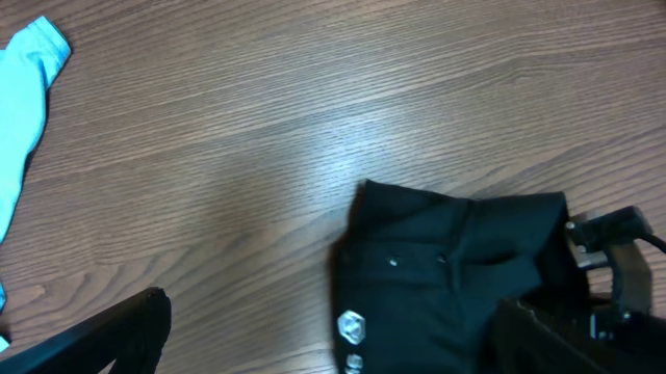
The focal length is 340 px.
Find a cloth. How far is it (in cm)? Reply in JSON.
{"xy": [440, 254], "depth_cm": 29.4}
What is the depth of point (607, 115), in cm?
34.9
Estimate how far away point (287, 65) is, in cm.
31.9
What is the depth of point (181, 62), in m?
0.31
